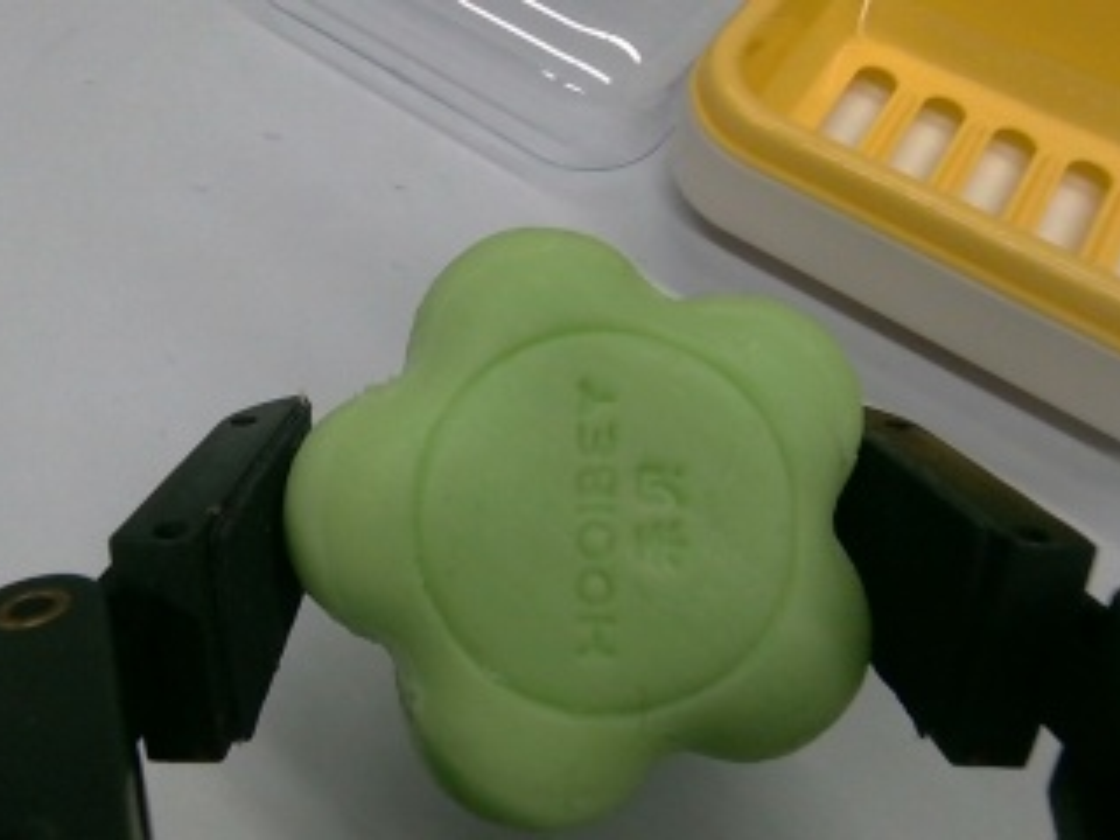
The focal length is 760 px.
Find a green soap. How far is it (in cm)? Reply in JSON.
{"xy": [561, 498], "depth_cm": 7.1}
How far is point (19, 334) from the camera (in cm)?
16.4
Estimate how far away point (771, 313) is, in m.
0.081
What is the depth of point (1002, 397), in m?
0.158
